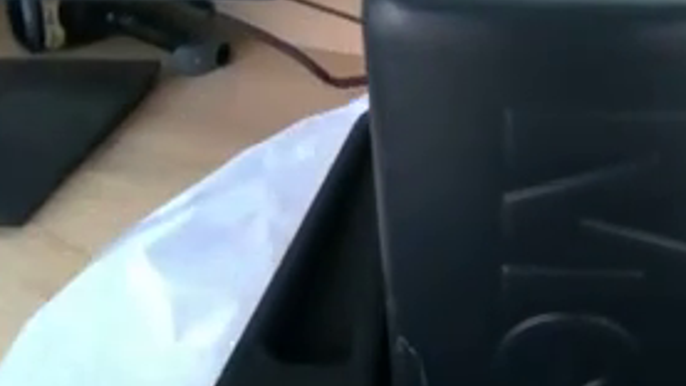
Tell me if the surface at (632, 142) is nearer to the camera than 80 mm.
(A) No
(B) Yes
B
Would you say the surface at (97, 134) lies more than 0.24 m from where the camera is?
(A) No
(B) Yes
B
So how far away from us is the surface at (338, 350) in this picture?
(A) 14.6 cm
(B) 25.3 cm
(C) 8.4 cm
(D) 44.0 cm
C
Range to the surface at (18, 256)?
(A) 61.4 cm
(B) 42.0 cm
B
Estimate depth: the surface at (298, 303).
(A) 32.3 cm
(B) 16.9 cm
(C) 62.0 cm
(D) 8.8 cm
D
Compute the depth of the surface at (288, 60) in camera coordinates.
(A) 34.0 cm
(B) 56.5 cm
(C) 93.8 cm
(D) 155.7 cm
B
